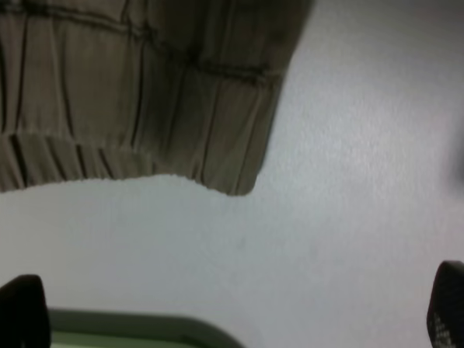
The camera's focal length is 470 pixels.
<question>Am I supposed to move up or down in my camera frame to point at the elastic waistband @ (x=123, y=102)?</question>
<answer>up</answer>
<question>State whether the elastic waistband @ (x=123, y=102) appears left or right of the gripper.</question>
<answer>left</answer>
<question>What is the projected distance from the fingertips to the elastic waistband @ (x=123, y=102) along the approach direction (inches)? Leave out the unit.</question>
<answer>2</answer>
